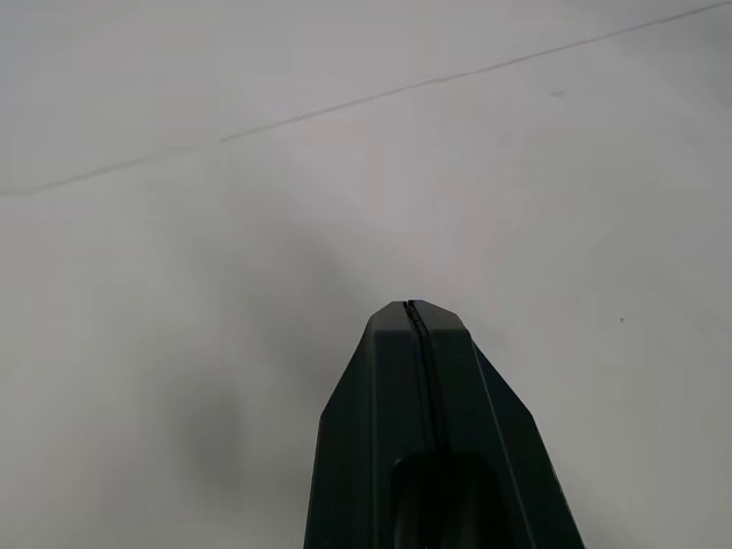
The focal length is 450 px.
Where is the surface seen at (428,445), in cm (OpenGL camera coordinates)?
(0.8, -2.2, -5.8)

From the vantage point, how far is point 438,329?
7.2cm

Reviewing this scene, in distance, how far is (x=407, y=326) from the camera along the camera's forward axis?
0.249 ft

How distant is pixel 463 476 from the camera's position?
5.8 cm

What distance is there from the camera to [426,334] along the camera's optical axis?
73 mm

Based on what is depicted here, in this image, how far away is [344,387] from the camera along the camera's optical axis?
7.0 centimetres

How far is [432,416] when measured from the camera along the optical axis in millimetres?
61

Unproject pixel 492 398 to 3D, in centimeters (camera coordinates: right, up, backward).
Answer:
(1.8, -1.8, -6.5)

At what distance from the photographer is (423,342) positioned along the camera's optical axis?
0.233 ft

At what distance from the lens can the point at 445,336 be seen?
0.071 meters

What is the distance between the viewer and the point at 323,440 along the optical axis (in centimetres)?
6.3
